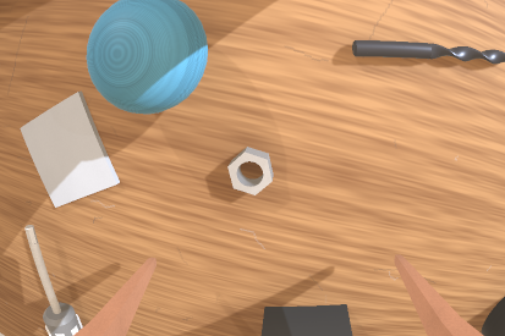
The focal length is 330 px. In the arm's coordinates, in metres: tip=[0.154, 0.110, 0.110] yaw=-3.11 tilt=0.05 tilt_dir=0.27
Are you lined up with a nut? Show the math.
Nut: at (248, 182)
Going straight down, the gripper lands at: (277, 237)
Error right in the image ≈ -0.012 m
Error up in the image ≈ 0.028 m
Image right, in the arm's axes = (cos(yaw), sin(yaw)) = (cos(-3.11), sin(-3.11)) = (-1.000, -0.032)
Image up, in the arm's axes = (-sin(yaw), cos(yaw)) = (0.032, -1.000)
Move = error right × image right + error up × image up = -0.012 × (-1.000, -0.032) + 0.028 × (0.032, -1.000) = (0.013, -0.028) m
Goal = tip + move = (0.154, 0.110) + (0.013, -0.028) = (0.167, 0.082) m
Distance to move = √(0.013² + (-0.028)²) = 0.031 m
Lined up (within 0.02 m)? 0.031 ≥ 0.02, so no
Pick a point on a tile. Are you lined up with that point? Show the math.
Tile: at (69, 152)
Going straight down, the gripper lands at: (277, 237)
Error right in the image ≈ -0.100 m
Error up in the image ≈ 0.041 m
Image right, in the arm's axes = (cos(yaw), sin(yaw)) = (cos(-3.11), sin(-3.11)) = (-1.000, -0.032)
Image up, in the arm's axes = (-sin(yaw), cos(yaw)) = (0.032, -1.000)
Move = error right × image right + error up × image up = -0.100 × (-1.000, -0.032) + 0.041 × (0.032, -1.000) = (0.101, -0.038) m
Goal = tip + move = (0.154, 0.110) + (0.101, -0.038) = (0.255, 0.072) m
Distance to move = √(0.101² + (-0.038)²) = 0.108 m
Lined up (within 0.02 m)? 0.108 ≥ 0.02, so no
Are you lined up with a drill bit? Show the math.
Drill bit: at (423, 50)
Going straight down, the gripper lands at: (277, 237)
Error right in the image ≈ 0.057 m
Error up in the image ≈ 0.083 m
Image right, in the arm's axes = (cos(yaw), sin(yaw)) = (cos(-3.11), sin(-3.11)) = (-1.000, -0.032)
Image up, in the arm's axes = (-sin(yaw), cos(yaw)) = (0.032, -1.000)
Move = error right × image right + error up × image up = 0.057 × (-1.000, -0.032) + 0.083 × (0.032, -1.000) = (-0.054, -0.085) m
Goal = tip + move = (0.154, 0.110) + (-0.054, -0.085) = (0.100, 0.025) m
Distance to move = √((-0.054)² + (-0.085)²) = 0.101 m
Lined up (within 0.02 m)? 0.101 ≥ 0.02, so no
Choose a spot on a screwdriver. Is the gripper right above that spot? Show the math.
Screwdriver: at (60, 313)
Going straight down, the gripper lands at: (277, 237)
Error right in the image ≈ -0.136 m
Error up in the image ≈ -0.061 m
Image right, in the arm's axes = (cos(yaw), sin(yaw)) = (cos(-3.11), sin(-3.11)) = (-1.000, -0.032)
Image up, in the arm's axes = (-sin(yaw), cos(yaw)) = (0.032, -1.000)
Move = error right × image right + error up × image up = -0.136 × (-1.000, -0.032) + (-0.061) × (0.032, -1.000) = (0.134, 0.065) m
Goal = tip + move = (0.154, 0.110) + (0.134, 0.065) = (0.288, 0.175) m
Distance to move = √(0.134² + 0.065²) = 0.149 m
Lined up (within 0.02 m)? 0.149 ≥ 0.02, so no
